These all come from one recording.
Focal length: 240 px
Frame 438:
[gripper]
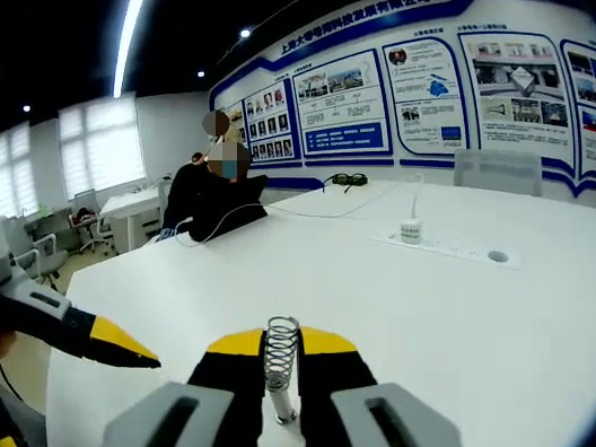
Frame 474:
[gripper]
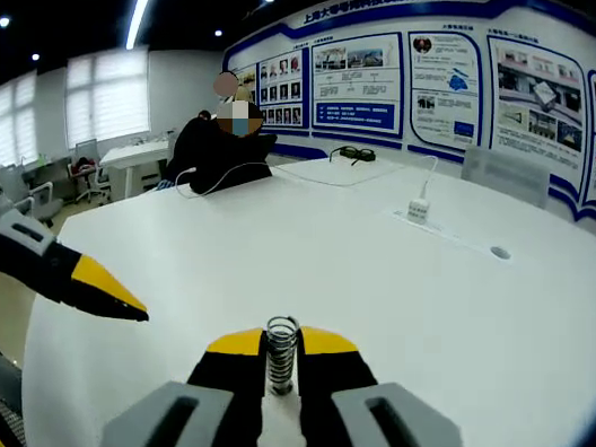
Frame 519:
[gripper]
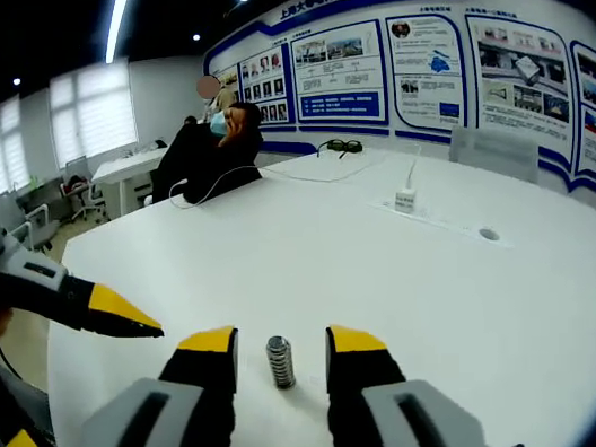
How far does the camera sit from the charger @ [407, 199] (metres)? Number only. 0.39
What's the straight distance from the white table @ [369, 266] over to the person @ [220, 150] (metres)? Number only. 0.47
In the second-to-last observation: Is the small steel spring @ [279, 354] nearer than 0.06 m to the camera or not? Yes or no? no
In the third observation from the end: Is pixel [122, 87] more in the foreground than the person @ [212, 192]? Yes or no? no
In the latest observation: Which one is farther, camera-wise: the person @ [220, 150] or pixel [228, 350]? person @ [220, 150]
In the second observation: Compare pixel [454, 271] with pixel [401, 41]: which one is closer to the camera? pixel [454, 271]
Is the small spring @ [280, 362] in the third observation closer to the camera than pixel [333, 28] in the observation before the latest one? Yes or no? yes
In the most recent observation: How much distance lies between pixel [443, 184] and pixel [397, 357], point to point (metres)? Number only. 0.53
